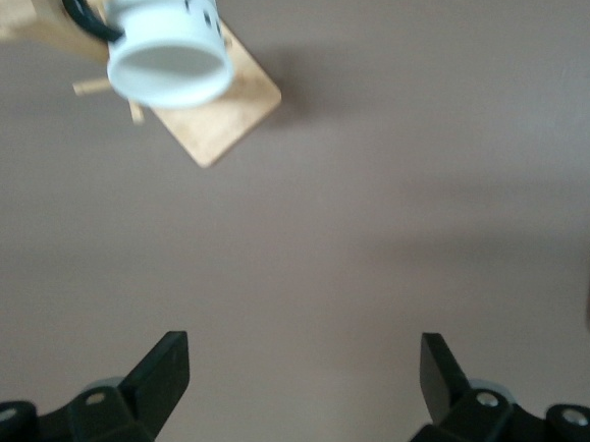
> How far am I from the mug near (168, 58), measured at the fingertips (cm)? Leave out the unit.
29
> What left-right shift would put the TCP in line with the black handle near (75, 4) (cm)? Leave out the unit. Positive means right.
-16
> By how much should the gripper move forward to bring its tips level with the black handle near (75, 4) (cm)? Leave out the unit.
11
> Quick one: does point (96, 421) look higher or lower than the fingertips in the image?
lower
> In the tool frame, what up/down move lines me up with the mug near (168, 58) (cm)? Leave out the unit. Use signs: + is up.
17
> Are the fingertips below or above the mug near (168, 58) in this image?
below
